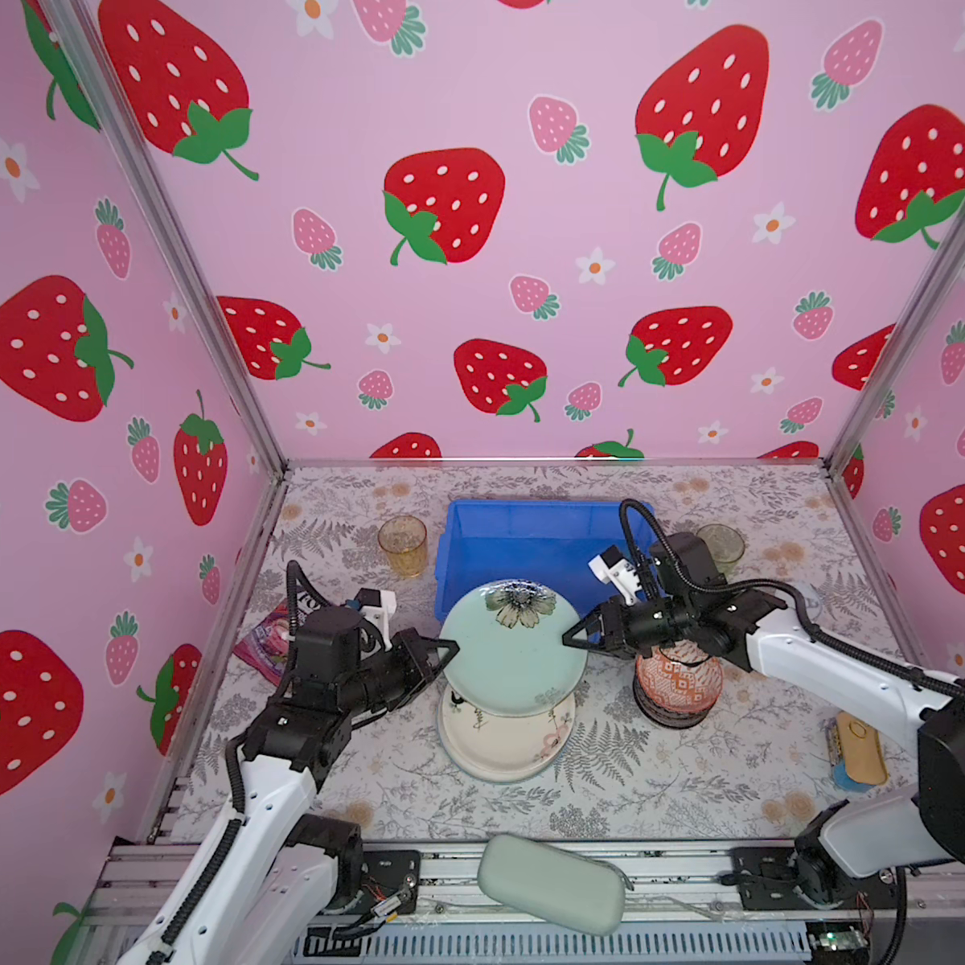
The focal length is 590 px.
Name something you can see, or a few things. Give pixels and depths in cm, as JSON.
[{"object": "cream floral plate", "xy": [503, 749], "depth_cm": 84.2}, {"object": "amber glass cup", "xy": [404, 548], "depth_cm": 97.7}, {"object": "dark bottom bowl", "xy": [664, 717], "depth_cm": 81.5}, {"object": "grey-green pouch", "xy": [571, 887], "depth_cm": 73.0}, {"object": "aluminium front rail", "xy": [665, 884], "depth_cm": 77.0}, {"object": "purple snack packet", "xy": [265, 647], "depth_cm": 94.8}]
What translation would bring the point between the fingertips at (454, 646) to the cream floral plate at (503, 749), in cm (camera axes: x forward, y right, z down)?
5.6, 6.4, 16.0
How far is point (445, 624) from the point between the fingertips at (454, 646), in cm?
3.4
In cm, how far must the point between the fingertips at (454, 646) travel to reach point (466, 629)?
3.6
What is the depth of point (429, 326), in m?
1.04
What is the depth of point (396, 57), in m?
0.75
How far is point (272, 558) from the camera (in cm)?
109.7
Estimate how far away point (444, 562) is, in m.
0.97
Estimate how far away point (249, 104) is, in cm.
78.0
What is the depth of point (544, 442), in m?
1.24
